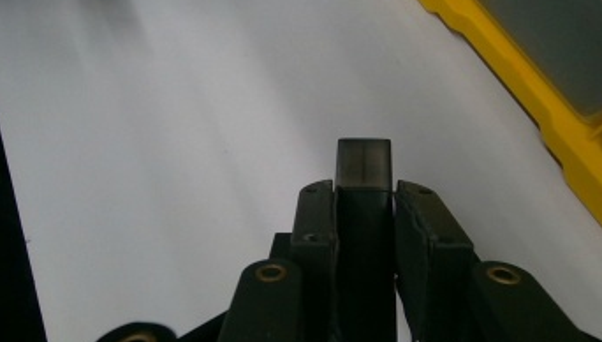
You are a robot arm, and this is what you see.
the surface at (x=14, y=71) distance to camera (inches) = 11.5
the surface at (x=506, y=150) depth value (inches) = 8.5
the surface at (x=164, y=237) camera range (inches) = 8.9
